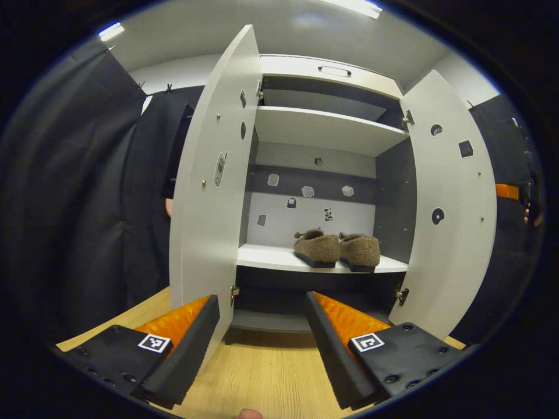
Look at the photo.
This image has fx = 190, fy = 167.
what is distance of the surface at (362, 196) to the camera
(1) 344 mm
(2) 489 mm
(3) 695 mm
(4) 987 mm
3
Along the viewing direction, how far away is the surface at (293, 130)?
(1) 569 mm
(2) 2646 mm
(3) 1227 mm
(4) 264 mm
1
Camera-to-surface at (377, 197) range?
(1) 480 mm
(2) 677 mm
2
